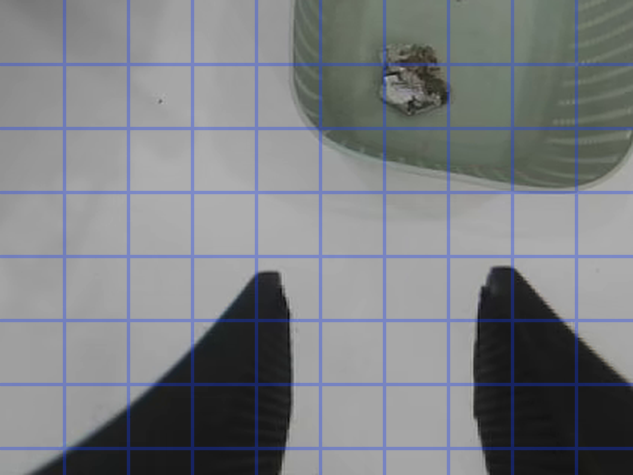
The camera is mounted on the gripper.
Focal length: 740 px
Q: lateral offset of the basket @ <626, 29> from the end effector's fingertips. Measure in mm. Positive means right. +119
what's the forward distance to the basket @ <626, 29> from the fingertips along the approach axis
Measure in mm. 233
